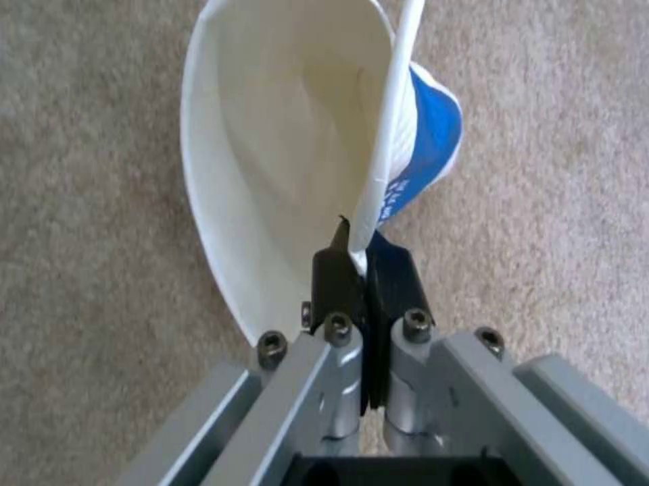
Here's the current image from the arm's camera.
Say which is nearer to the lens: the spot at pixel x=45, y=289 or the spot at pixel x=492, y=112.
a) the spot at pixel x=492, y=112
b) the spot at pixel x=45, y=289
b
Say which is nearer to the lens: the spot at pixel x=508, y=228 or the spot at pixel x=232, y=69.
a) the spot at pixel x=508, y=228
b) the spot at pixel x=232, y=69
b
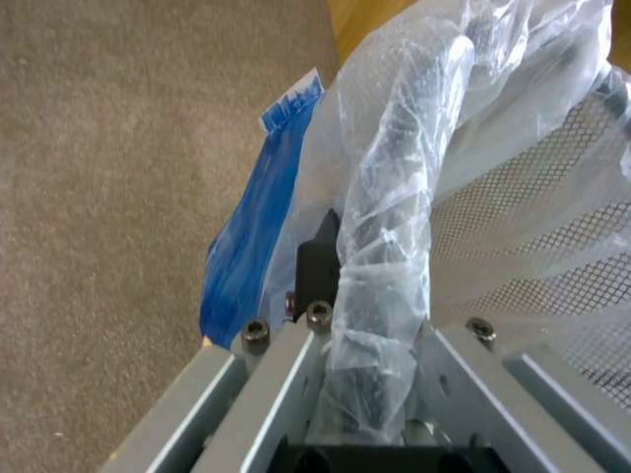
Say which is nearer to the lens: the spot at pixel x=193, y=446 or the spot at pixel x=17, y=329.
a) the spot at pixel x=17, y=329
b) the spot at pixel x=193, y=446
b
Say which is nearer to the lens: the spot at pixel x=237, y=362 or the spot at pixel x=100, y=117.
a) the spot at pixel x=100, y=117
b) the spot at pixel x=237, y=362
b
